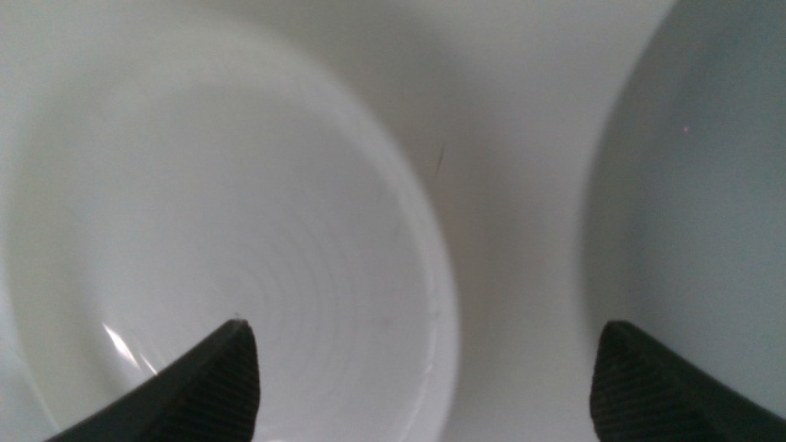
How do I reposition the tool tip sideways and up or down so it's aimed at the grey bowl seen at (706, 184) in cm? Answer in JSON. Count right and up as positive. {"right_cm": 8, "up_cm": 3}
Ignoring left-right and up-down, how far ahead of the fingers along the gripper's axis is the grey bowl seen at (706, 184) in cm? Answer in JSON. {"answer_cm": 5}
From the jaws, how far left or right is the white bowl seen at (210, 233) in cm? Answer in JSON. Use signs: + is right. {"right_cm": -7}
